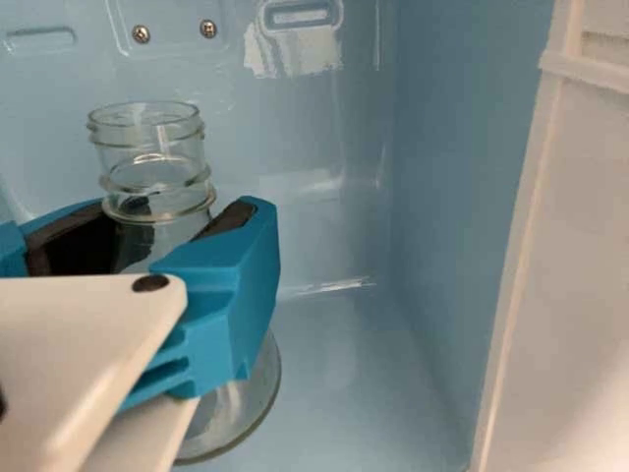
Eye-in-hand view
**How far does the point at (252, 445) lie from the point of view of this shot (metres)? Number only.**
0.177

